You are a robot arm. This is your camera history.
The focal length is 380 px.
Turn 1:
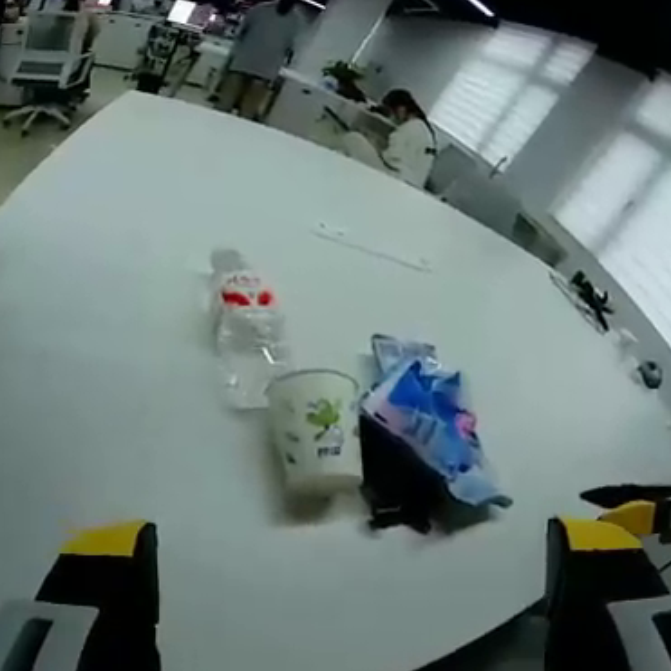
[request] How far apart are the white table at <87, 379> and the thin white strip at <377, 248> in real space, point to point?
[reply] 54.0cm
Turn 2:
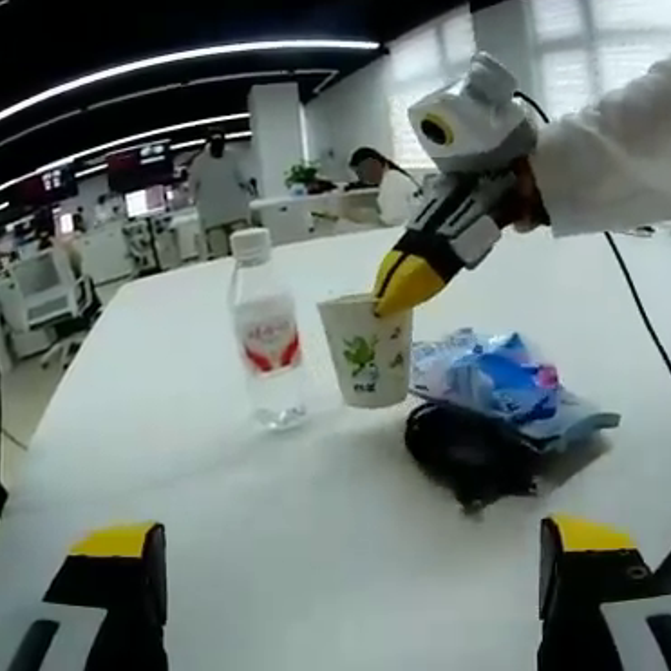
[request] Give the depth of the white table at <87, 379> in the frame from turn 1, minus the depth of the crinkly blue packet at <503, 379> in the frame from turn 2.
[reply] -8.4cm
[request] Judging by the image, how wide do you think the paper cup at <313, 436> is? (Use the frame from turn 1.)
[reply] 6.1cm
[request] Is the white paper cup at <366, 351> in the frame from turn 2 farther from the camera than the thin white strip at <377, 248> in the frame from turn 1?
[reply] No
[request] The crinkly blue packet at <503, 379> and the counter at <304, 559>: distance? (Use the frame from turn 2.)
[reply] 22.9cm
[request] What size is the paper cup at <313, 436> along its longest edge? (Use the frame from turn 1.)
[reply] 9.3cm
